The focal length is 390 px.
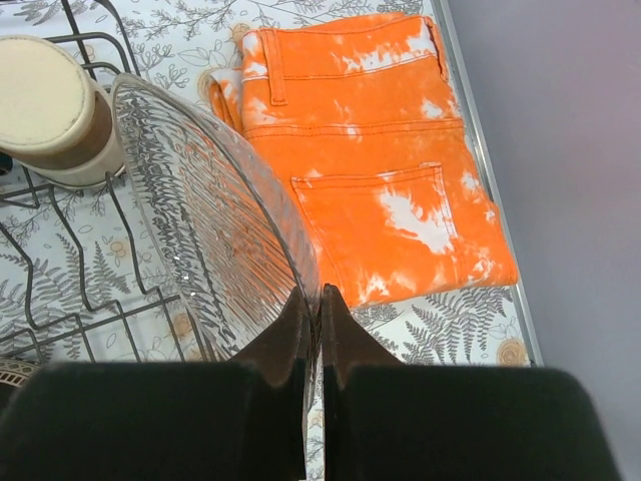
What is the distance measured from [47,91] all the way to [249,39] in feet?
0.501

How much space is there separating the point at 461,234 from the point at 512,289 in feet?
0.447

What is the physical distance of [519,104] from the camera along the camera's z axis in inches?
16.26

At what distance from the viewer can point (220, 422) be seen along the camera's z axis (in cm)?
3.1

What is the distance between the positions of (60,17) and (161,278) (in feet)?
0.733

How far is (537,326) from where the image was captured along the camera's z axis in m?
0.484

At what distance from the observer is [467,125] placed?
0.439 m

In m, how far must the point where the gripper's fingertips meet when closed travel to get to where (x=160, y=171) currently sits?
0.091

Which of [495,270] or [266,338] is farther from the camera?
[495,270]

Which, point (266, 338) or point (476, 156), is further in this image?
point (476, 156)

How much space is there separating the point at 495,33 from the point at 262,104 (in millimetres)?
275

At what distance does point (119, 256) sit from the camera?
32.0 cm

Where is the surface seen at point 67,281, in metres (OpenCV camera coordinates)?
(-0.201, 0.029, 0.309)

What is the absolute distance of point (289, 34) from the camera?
1.047 ft

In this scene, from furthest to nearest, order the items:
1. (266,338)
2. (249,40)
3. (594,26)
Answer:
1. (594,26)
2. (249,40)
3. (266,338)

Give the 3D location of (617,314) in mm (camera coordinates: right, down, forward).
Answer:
(294, 69, 385)

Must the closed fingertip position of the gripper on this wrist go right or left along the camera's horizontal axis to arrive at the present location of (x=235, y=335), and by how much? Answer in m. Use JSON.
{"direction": "left", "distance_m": 0.039}

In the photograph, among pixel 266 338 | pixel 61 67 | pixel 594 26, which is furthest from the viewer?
pixel 594 26

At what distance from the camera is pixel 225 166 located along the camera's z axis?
0.152 metres

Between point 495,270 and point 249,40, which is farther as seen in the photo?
point 495,270

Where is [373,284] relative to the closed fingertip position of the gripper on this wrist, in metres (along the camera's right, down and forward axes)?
(0.041, 0.011, 0.152)

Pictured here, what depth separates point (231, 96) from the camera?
0.325m

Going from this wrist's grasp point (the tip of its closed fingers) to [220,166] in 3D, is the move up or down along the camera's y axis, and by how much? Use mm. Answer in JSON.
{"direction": "up", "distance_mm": 50}

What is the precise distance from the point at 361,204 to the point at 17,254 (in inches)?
10.75

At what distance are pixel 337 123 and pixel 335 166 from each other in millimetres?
37

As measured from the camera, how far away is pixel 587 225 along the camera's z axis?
1.263ft

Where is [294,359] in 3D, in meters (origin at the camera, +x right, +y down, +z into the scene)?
(-0.005, 0.024, 0.081)
